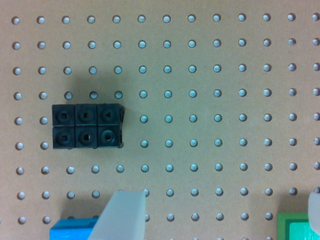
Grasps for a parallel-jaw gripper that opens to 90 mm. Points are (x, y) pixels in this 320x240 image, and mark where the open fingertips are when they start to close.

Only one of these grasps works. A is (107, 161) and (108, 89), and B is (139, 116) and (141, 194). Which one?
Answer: A

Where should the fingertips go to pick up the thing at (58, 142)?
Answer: [[91, 93], [93, 156]]

